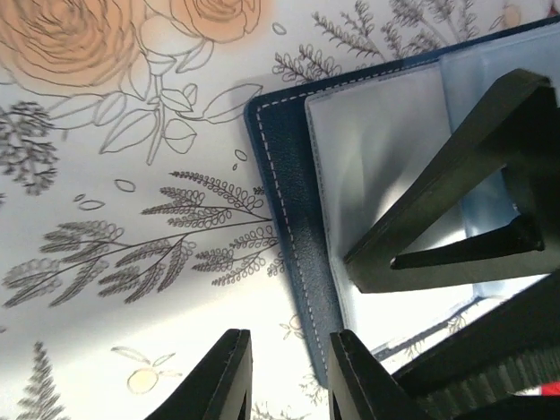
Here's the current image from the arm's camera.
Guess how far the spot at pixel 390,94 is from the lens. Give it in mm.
Looks like 134 mm.
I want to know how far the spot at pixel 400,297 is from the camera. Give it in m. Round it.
Looks like 0.15 m.
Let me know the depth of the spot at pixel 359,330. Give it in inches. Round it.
6 in or so.
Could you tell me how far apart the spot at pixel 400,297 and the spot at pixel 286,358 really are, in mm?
approx 49 mm
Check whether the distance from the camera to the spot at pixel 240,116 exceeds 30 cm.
No
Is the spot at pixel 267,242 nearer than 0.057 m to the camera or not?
No
